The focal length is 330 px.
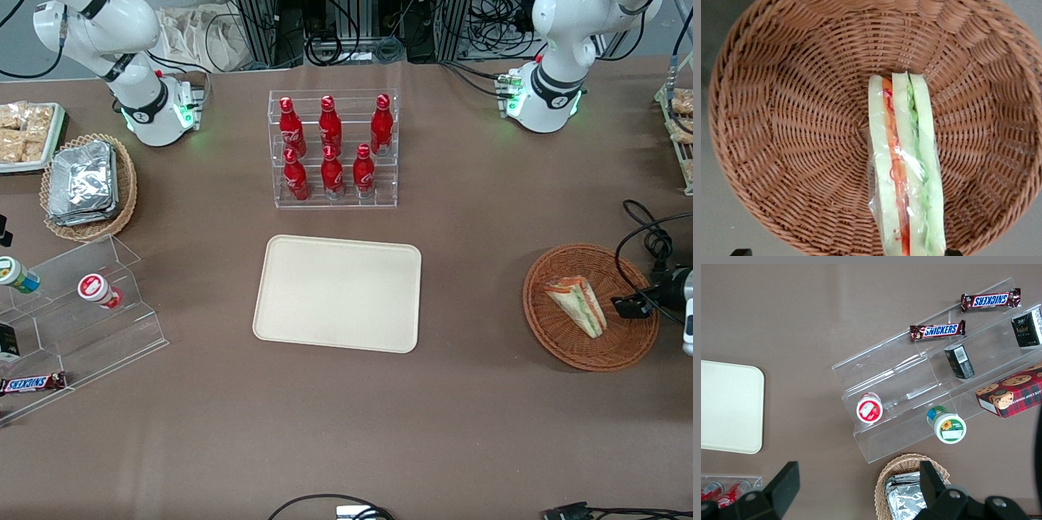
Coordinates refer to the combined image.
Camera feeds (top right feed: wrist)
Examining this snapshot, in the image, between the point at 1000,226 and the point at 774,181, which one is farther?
the point at 774,181

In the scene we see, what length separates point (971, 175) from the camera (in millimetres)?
324

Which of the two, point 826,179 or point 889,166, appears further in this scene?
point 826,179

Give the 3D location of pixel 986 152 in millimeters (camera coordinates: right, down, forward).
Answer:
(111, 24, 313)

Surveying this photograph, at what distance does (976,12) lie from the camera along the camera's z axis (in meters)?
0.23

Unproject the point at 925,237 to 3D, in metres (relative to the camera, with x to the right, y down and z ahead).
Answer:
(0.040, 0.081, 0.235)

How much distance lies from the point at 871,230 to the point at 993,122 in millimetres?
173

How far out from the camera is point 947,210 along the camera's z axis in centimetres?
33.8

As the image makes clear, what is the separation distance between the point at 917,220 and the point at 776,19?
185 millimetres

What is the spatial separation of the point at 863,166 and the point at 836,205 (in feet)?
0.21

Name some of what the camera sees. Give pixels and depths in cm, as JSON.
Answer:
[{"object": "basket", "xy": [773, 111], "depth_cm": 32.1}, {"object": "sandwich", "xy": [904, 170], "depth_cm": 24.5}]

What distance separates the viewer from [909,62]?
0.28 meters

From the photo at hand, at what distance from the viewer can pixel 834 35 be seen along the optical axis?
28.4 cm

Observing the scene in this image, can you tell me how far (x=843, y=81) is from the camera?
0.30 m

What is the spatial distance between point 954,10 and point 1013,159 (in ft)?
0.46

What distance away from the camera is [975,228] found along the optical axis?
1.016ft

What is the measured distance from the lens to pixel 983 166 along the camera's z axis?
1.047ft

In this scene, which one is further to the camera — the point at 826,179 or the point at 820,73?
the point at 826,179
